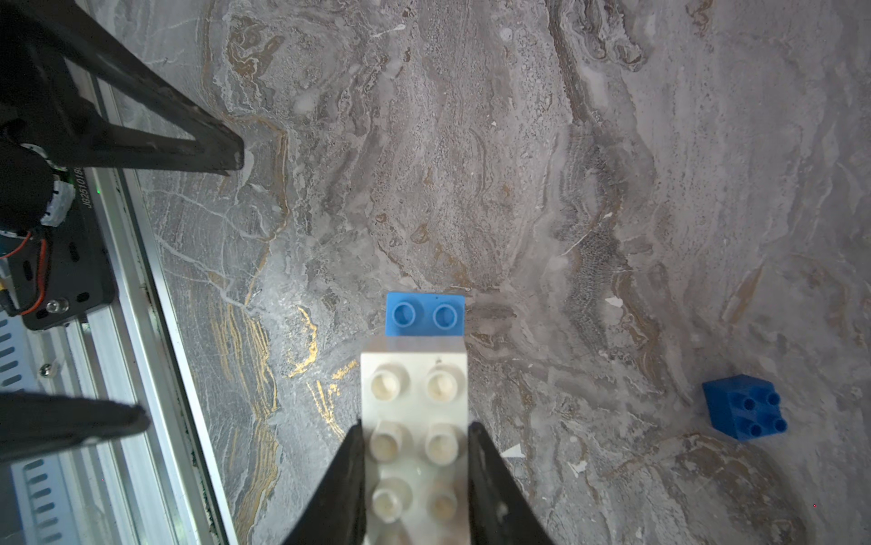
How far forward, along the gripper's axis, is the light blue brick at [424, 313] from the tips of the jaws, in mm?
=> 29 millimeters more.
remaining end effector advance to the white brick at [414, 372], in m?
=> 0.005 meters ahead.
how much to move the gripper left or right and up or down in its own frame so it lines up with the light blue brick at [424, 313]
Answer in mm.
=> Move the gripper 1 millimeter to the right and 26 millimeters up.
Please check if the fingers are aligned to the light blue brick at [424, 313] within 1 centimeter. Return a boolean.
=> False
